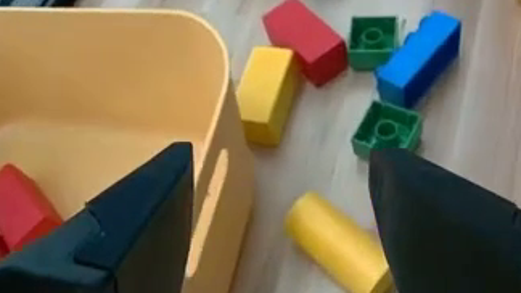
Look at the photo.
**To point my fingers straight at the yellow cylinder block near <330, 237>, up or down in my image? Reply in plain English.**
Shift down, then it points at the yellow cylinder block near <330, 237>.

**How far sideways must you move the gripper to be aligned with the yellow bin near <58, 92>? Reply in plain English.**
About 13.7 cm to the left.

**Is the red block near <298, 29> on the gripper's line, within 3 cm?**
No.

**Say how far the tool tip is from the blue brick near <423, 58>. Reply in plain English.**
approx 24.4 cm

